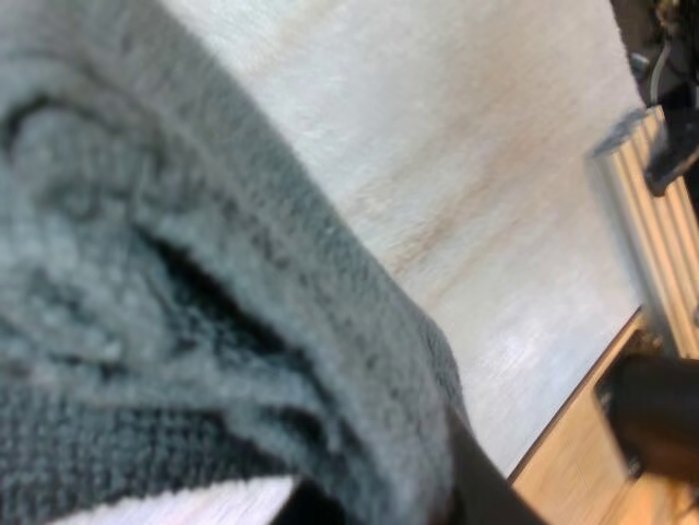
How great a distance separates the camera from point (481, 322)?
0.38 m

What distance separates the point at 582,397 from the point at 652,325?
0.09 metres

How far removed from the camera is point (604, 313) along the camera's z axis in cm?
45.5

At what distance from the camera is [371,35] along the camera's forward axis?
0.32 meters

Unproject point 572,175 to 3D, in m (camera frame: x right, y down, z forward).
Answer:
(0.134, -0.063, 0.428)

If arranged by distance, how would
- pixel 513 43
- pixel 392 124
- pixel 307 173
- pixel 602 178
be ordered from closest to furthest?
1. pixel 307 173
2. pixel 392 124
3. pixel 513 43
4. pixel 602 178

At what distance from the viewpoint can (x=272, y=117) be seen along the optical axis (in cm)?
29.2

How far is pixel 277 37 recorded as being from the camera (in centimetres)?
29.1

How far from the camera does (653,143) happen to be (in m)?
0.46

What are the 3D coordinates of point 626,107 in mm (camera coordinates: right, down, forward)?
(182, -115, 465)

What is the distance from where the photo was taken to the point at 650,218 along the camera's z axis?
45.7 cm

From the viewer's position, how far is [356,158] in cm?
32.1

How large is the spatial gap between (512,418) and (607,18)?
0.27 m

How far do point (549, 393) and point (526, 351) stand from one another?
0.120 ft

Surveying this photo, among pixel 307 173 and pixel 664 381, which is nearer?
pixel 307 173

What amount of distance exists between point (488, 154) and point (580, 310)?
0.13 m

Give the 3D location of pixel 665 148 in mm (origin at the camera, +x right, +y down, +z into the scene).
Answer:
(208, -87, 462)

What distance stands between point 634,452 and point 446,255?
0.23m

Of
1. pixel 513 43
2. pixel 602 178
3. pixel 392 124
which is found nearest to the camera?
pixel 392 124

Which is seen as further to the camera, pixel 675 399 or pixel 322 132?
pixel 675 399

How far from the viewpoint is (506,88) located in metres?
0.39

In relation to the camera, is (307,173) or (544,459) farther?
(544,459)

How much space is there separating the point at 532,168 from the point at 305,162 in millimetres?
163
